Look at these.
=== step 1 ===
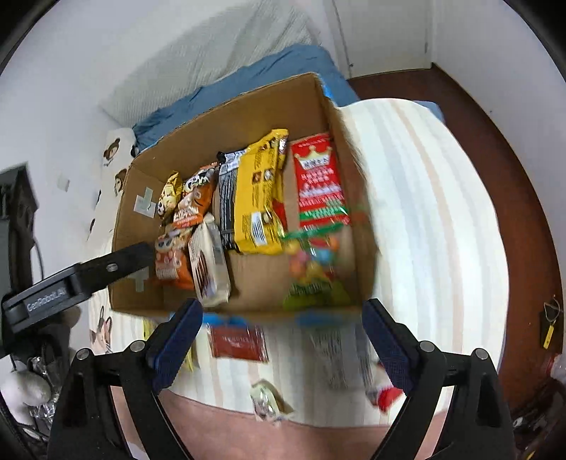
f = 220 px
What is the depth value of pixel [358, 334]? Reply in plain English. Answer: Pixel [358, 334] is at a depth of 226 millimeters.
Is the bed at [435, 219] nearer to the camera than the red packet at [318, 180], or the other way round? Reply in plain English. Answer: In this photo, of the red packet at [318, 180] and the bed at [435, 219], the one closer to the camera is the bed.
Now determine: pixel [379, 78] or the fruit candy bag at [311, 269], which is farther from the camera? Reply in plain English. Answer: Checking pixel [379, 78] against the fruit candy bag at [311, 269], the farther from the camera turns out to be pixel [379, 78].
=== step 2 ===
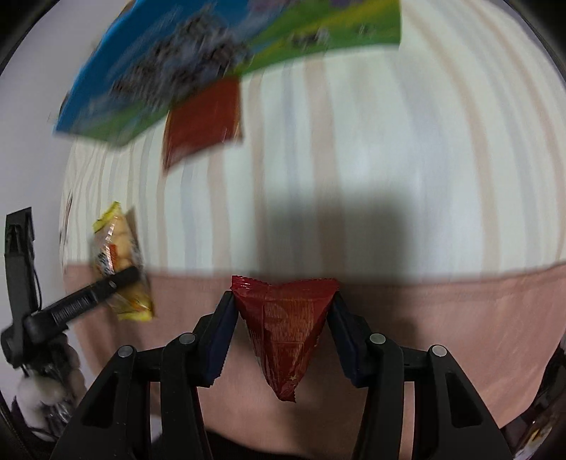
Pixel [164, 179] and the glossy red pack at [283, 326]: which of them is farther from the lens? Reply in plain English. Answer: Measured from the camera, the farther of pixel [164, 179] and the glossy red pack at [283, 326] is pixel [164, 179].
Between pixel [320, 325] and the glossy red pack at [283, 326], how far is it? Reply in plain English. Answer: Taking depth into account, the glossy red pack at [283, 326] and pixel [320, 325] are 18 millimeters apart.
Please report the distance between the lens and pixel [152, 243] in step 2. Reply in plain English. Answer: The distance between the lens and pixel [152, 243] in step 2 is 187 millimeters.
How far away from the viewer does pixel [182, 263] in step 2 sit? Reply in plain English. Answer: The camera sees pixel [182, 263] in step 2 at a depth of 169 millimeters.
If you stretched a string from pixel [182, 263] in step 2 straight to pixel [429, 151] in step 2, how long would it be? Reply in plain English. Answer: Measured point to point, pixel [182, 263] in step 2 and pixel [429, 151] in step 2 are 194 millimeters apart.
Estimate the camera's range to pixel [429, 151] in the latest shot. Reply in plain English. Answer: The camera is separated from pixel [429, 151] in the latest shot by 92 millimeters.
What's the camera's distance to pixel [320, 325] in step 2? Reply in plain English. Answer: The range from the camera to pixel [320, 325] in step 2 is 97 millimeters.
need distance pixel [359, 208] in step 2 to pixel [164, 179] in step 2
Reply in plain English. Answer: Straight-line distance, pixel [359, 208] in step 2 to pixel [164, 179] in step 2: 173 millimeters.
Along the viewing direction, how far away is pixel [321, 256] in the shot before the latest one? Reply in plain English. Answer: The distance between the lens and pixel [321, 256] in the shot before the latest one is 265 millimeters.
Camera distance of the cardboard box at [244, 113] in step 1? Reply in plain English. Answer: The estimated depth of the cardboard box at [244, 113] in step 1 from the camera is 267 millimeters.
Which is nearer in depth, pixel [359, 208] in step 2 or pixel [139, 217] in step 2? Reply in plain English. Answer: Comparing how far pixel [359, 208] in step 2 and pixel [139, 217] in step 2 are from the camera, the nearer is pixel [359, 208] in step 2.
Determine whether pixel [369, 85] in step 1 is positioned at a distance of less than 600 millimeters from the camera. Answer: No.
